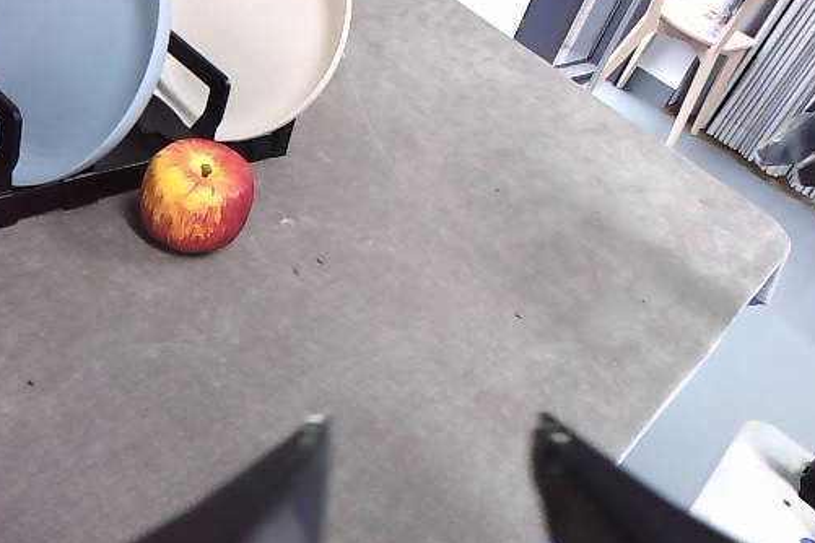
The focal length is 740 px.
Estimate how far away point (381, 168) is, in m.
0.686
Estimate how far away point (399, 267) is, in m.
0.588
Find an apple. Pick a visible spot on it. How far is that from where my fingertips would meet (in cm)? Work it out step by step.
Where the fingertips would meet: pixel (432, 439), depth ≈ 13.3 cm
Apple: pixel (199, 184), depth ≈ 47.1 cm
Ahead = object depth − fingertip depth = 47.1 − 13.3 = 33.8 cm
Right of the fingertips ≈ -14.9 cm
Down from the fingertips ≈ -9.4 cm
Total distance = √(ahead² + right² + down²) = √(33.8² + (-14.9)² + (-9.4)²) = 38.1 cm
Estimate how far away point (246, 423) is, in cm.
42.2
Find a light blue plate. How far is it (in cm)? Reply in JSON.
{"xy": [75, 13], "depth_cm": 47.4}
